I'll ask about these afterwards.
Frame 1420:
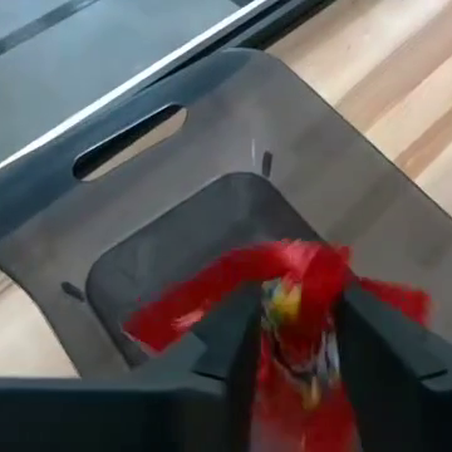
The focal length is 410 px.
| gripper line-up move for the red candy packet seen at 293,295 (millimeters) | left 3, then up 7 |
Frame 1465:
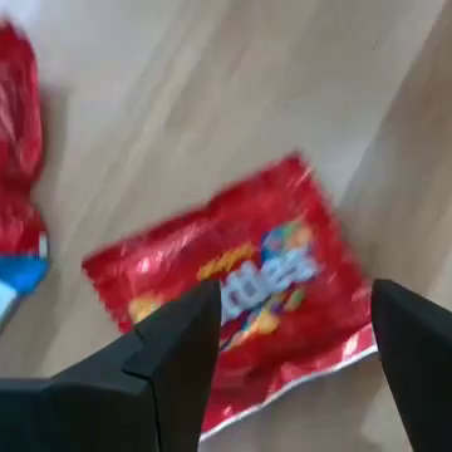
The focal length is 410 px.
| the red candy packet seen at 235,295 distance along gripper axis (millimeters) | 22 |
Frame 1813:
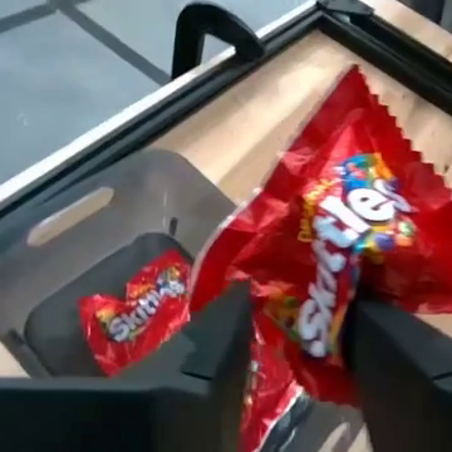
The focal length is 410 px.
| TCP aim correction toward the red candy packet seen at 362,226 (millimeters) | right 11, then up 26 |
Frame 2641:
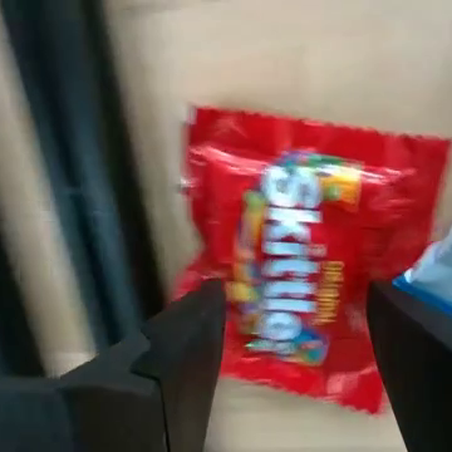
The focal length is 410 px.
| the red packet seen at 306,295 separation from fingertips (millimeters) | 3 |
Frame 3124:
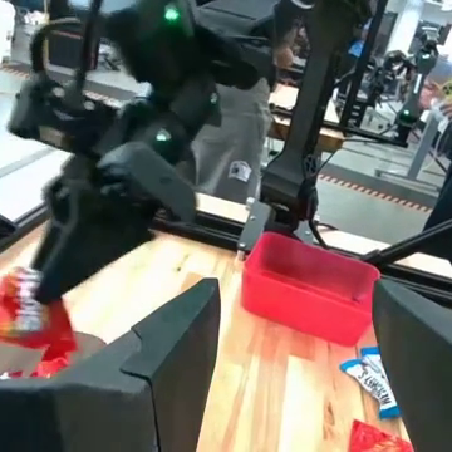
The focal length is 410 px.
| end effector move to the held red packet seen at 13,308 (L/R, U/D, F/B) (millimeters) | left 169, then down 79, then forward 126 |
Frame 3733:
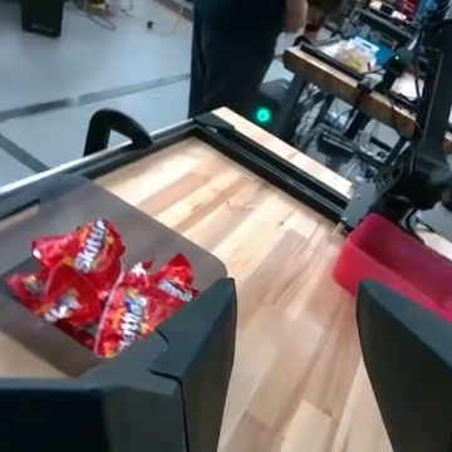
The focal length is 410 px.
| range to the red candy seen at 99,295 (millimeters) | 335 |
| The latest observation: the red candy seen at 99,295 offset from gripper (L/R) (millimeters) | left 146 |
